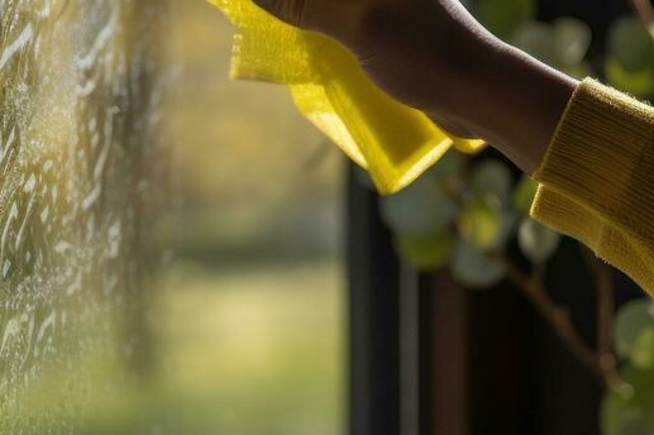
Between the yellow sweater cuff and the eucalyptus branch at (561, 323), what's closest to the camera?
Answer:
The yellow sweater cuff, I think.
